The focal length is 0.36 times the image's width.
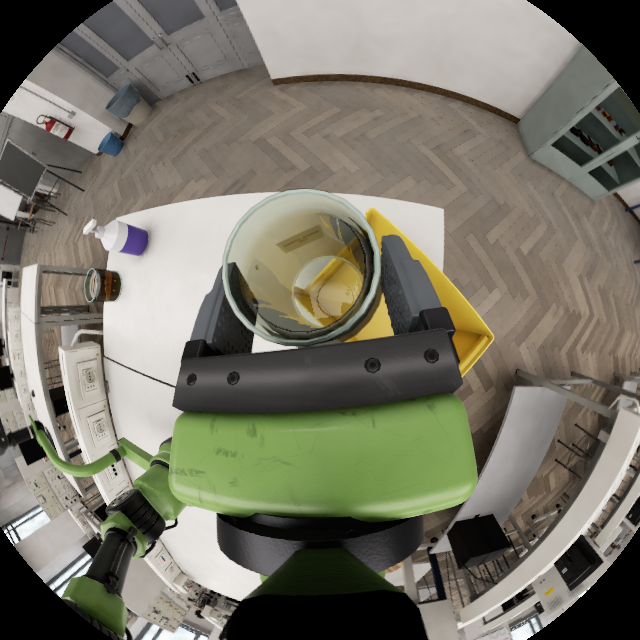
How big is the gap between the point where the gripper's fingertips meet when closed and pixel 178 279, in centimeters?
43.4

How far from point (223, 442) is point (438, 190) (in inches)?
62.97

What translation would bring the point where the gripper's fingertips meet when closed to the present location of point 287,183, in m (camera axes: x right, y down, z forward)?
(-0.204, -0.847, 1.154)

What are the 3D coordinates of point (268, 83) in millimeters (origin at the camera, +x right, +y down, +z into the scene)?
(-466, -2140, 1244)

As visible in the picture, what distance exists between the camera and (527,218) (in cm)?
106.4

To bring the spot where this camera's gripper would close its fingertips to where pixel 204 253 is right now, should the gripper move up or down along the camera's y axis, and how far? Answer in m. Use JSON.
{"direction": "up", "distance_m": 0.110}

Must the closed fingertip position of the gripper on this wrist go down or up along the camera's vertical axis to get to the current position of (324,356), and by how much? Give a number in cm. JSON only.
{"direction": "down", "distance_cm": 3.8}

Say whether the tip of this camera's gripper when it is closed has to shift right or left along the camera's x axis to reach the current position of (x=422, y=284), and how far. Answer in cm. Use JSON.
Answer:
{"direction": "right", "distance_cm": 4.5}

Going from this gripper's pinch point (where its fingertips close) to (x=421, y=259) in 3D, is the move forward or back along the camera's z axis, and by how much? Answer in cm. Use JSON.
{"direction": "forward", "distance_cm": 13.5}

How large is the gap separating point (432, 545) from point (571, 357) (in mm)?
2037

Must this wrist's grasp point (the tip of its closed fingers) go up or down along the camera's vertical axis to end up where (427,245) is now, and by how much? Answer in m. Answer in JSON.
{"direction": "up", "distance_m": 0.105}

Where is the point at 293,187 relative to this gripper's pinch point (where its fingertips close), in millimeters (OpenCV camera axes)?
(-163, -810, 1151)

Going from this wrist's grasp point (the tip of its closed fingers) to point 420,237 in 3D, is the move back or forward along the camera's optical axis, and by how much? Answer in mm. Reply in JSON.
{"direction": "forward", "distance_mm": 236}

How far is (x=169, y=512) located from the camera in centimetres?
21.3

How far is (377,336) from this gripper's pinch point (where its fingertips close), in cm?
27.8

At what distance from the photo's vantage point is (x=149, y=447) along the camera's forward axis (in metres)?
0.486

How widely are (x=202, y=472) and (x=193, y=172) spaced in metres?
2.044

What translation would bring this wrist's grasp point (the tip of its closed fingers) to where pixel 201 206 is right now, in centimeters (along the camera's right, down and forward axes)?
(-25.6, -22.3, 28.7)

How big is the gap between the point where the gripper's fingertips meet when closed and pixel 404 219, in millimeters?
323

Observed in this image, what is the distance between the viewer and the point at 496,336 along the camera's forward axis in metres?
1.163
